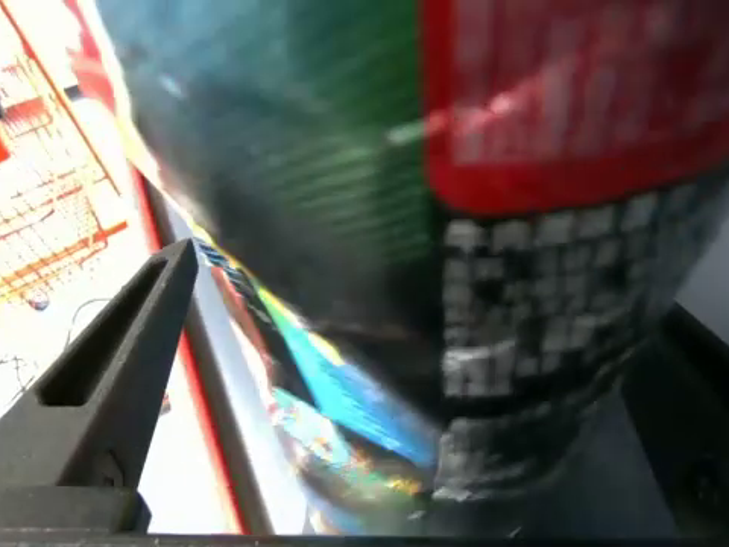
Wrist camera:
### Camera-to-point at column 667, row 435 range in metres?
~0.089 metres

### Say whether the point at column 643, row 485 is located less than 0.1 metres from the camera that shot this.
No

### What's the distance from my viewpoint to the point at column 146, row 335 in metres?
~0.092 metres

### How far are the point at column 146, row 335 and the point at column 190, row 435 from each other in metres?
~0.119 metres

